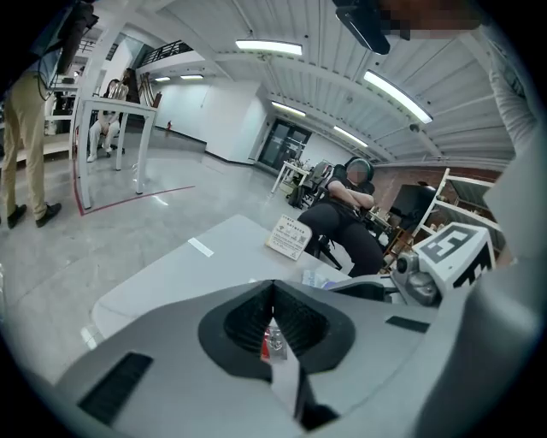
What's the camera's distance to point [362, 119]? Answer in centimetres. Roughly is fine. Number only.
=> 254
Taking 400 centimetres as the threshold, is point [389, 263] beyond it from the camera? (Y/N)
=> N
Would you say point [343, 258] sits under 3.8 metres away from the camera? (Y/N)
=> Y
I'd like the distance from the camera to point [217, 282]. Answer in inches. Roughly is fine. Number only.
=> 9
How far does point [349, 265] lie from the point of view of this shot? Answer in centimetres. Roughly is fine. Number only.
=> 151
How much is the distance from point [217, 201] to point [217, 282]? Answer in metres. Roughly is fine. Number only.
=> 1.37
